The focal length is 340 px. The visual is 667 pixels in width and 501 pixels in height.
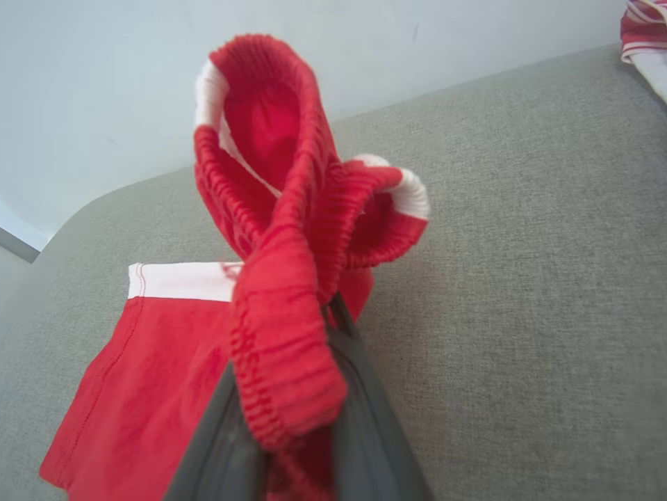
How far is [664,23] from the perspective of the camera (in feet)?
0.69

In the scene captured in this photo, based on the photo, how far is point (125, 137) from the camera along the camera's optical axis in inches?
23.12

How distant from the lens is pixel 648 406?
11.9 cm

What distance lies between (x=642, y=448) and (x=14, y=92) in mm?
856

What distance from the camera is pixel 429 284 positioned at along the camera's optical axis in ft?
0.59

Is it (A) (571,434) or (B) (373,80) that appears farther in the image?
(B) (373,80)

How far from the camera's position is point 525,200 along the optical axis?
0.19m

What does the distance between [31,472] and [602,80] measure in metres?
0.48

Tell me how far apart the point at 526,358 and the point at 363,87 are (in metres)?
0.41

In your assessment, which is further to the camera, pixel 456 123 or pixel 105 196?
pixel 105 196

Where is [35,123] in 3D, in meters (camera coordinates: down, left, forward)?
(-0.236, 0.549, 0.597)

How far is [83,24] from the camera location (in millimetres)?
450

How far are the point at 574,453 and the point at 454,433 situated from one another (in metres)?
0.04

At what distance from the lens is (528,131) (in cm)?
22.5

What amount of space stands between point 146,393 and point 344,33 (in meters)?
0.43

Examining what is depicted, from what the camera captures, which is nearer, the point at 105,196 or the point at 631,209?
the point at 631,209

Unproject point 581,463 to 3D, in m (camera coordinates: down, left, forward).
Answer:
(0.075, -0.088, 0.116)

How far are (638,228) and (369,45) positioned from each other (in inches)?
14.35

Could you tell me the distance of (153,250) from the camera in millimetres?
306

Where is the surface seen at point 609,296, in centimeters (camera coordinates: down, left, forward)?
(1.9, -11.6, 14.5)

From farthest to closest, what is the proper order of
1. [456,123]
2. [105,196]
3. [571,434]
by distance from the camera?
[105,196] > [456,123] > [571,434]

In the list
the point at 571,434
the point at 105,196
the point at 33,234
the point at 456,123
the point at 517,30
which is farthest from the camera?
the point at 33,234

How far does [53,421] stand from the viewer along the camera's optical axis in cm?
23.2
